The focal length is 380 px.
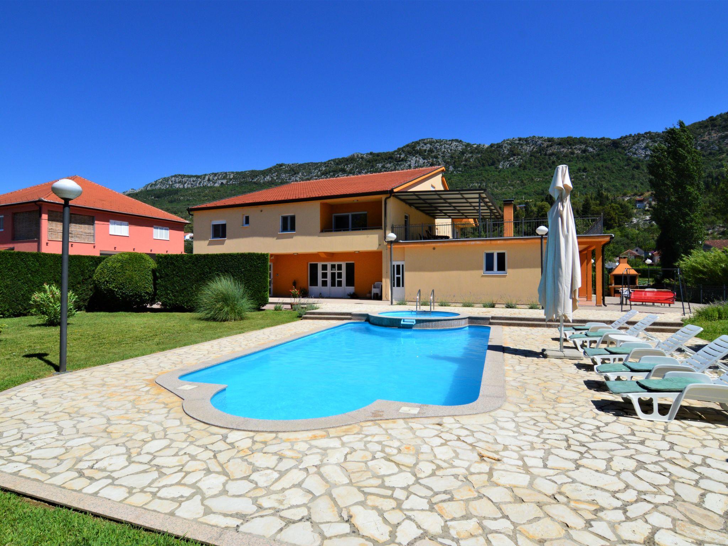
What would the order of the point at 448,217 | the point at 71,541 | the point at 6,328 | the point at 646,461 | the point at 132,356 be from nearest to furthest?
the point at 71,541 → the point at 646,461 → the point at 132,356 → the point at 6,328 → the point at 448,217

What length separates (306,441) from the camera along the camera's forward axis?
12.7ft

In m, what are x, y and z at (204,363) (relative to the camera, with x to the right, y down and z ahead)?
(-3.06, 1.73, 7.38)

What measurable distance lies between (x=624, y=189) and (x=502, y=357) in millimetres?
71656

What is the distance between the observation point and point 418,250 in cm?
2158

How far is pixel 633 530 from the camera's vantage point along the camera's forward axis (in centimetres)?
244

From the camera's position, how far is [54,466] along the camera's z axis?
3.35 metres

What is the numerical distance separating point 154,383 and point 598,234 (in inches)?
769

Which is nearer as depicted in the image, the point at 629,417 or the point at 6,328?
the point at 629,417

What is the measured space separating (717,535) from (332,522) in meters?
2.41

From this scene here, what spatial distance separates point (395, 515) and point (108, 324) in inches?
544

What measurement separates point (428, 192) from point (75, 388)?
18.1m

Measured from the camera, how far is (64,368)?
21.8ft

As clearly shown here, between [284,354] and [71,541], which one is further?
[284,354]

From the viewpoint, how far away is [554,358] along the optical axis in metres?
7.96

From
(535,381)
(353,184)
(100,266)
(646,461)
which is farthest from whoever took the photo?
(353,184)

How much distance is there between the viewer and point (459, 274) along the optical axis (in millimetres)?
20719

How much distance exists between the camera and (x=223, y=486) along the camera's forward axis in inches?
118

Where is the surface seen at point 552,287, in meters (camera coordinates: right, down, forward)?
(3.86, 0.30, 7.83)

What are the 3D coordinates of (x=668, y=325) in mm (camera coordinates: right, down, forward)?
(9681, 1656, 12203)

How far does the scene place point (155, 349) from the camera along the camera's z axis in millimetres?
8820

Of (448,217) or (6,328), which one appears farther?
(448,217)

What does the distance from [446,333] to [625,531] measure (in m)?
10.2
